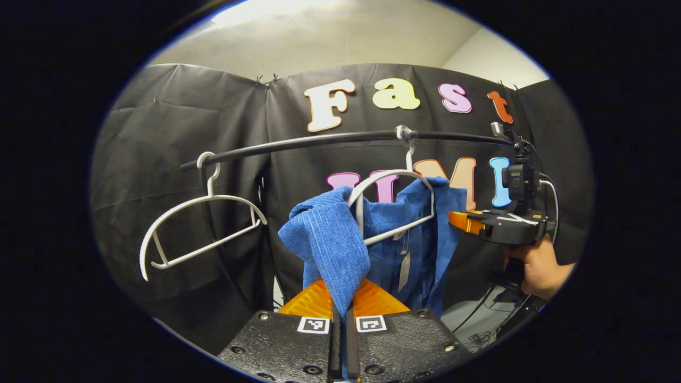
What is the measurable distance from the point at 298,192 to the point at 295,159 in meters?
0.18

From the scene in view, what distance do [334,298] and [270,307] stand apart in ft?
3.06

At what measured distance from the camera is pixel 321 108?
2.446ft

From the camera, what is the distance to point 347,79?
2.347 ft

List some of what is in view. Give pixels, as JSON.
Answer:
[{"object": "shirt", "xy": [329, 247]}, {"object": "hanger", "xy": [391, 205]}]

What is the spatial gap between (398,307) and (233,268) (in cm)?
73.4

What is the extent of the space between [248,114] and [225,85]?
0.26 meters

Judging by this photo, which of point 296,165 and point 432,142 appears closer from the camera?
point 432,142

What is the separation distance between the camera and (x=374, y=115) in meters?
0.69

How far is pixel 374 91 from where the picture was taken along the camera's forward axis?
687 millimetres

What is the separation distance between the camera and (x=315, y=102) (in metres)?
0.75

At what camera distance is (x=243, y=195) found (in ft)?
2.17

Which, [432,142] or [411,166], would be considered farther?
[432,142]

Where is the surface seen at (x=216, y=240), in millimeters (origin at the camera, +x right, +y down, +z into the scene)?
(-232, 97, 245)

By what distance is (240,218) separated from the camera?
0.65 metres

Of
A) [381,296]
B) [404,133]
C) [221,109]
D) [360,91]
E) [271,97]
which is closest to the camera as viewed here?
[381,296]

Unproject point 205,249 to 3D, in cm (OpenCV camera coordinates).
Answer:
(-23.4, 10.6, 21.0)

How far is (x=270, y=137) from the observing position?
0.81 meters
